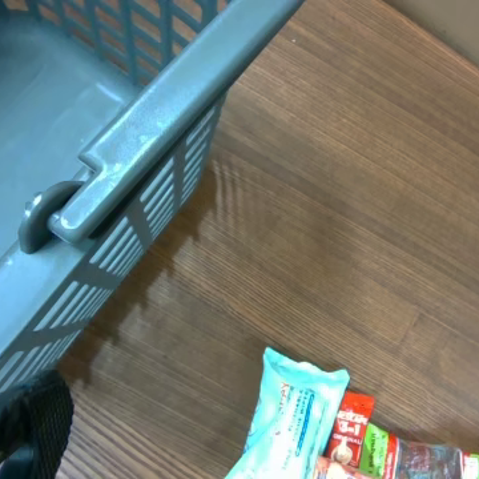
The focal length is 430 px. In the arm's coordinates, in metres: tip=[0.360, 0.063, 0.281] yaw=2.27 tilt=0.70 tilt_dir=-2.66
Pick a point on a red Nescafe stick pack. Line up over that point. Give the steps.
Red Nescafe stick pack: pixel (358, 403)
Going straight down, the gripper lands at: (224, 353)
Offset right in the picture ≈ 0.119 m
Offset up in the picture ≈ -0.043 m
Picture right, in the arm's axes = (cos(yaw), sin(yaw)) = (cos(2.27), sin(2.27)) = (-0.644, 0.765)
Picture up, in the arm's axes = (-sin(yaw), cos(yaw)) = (-0.765, -0.644)
Move = offset right · picture right + offset up · picture up = 0.119 · (-0.644, 0.765) + (-0.043) · (-0.765, -0.644) = (-0.044, 0.119) m
New position = tip + move = (0.360, 0.063) + (-0.044, 0.119) = (0.316, 0.182) m
Distance to move = √((-0.044)² + 0.119²) = 0.127 m
Lined up before the move (within 0.02 m)? 0.127 ≥ 0.02, so no
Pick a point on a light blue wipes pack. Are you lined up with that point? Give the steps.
Light blue wipes pack: pixel (302, 391)
Going straight down, the gripper lands at: (224, 353)
Offset right in the picture ≈ 0.067 m
Offset up in the picture ≈ -0.031 m
Picture right, in the arm's axes = (cos(yaw), sin(yaw)) = (cos(2.27), sin(2.27)) = (-0.644, 0.765)
Picture up, in the arm's axes = (-sin(yaw), cos(yaw)) = (-0.765, -0.644)
Move = offset right · picture right + offset up · picture up = 0.067 · (-0.644, 0.765) + (-0.031) · (-0.765, -0.644) = (-0.019, 0.071) m
New position = tip + move = (0.360, 0.063) + (-0.019, 0.071) = (0.341, 0.134) m
Distance to move = √((-0.019)² + 0.071²) = 0.073 m
Lined up (within 0.02 m)? 0.073 ≥ 0.02, so no
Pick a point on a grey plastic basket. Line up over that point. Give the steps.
Grey plastic basket: pixel (7, 115)
Going straight down, the gripper lands at: (224, 353)
Offset right in the picture ≈ -0.193 m
Offset up in the picture ≈ 0.195 m
Picture right, in the arm's axes = (cos(yaw), sin(yaw)) = (cos(2.27), sin(2.27)) = (-0.644, 0.765)
Picture up, in the arm's axes = (-sin(yaw), cos(yaw)) = (-0.765, -0.644)
Move = offset right · picture right + offset up · picture up = -0.193 · (-0.644, 0.765) + 0.195 · (-0.765, -0.644) = (-0.025, -0.273) m
New position = tip + move = (0.360, 0.063) + (-0.025, -0.273) = (0.335, -0.210) m
Distance to move = √((-0.025)² + (-0.273)²) = 0.274 m
Lined up before the move (within 0.02 m)? 0.274 ≥ 0.02, so no
